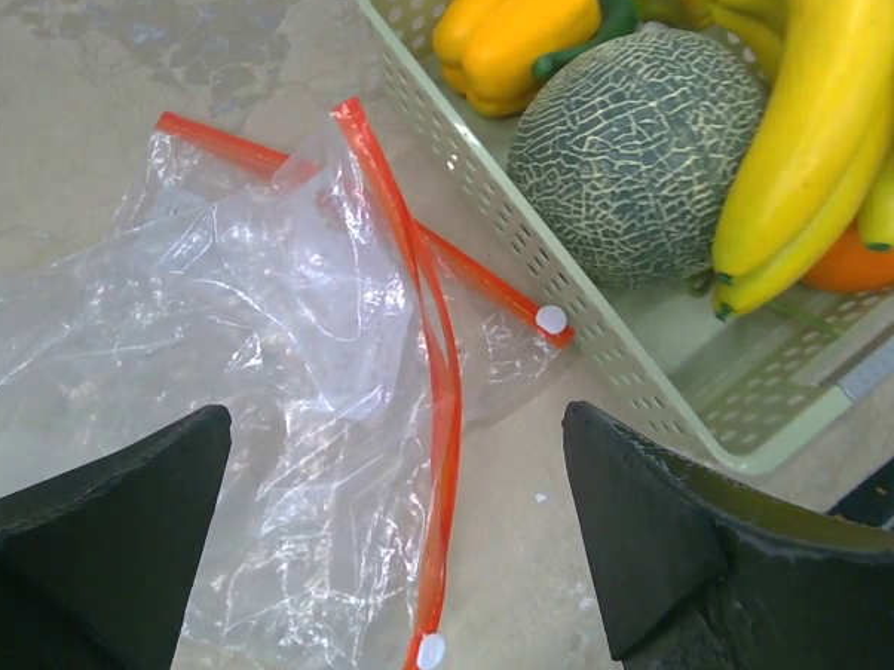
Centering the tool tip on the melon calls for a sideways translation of 9.1 cm to the right.
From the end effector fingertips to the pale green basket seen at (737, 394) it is 23.6 cm.
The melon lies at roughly 22.8 cm from the camera.
